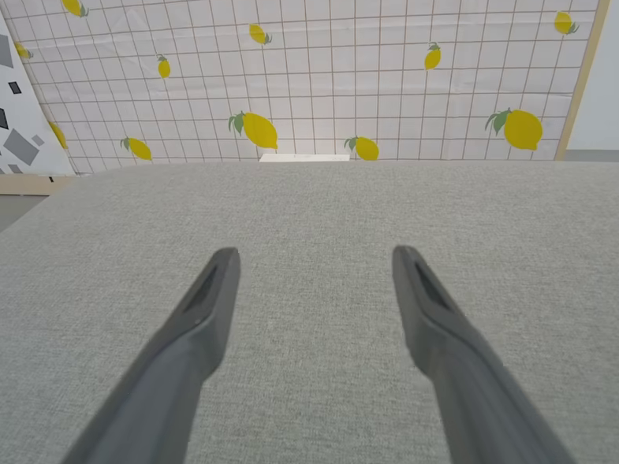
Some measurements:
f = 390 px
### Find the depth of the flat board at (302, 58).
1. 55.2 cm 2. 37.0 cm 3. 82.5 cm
3. 82.5 cm

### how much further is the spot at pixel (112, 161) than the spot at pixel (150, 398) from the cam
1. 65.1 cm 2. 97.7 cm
2. 97.7 cm

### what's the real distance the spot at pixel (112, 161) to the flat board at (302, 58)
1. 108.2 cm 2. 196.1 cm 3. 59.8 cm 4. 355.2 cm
3. 59.8 cm

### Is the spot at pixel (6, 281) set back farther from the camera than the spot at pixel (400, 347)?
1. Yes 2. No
1. Yes

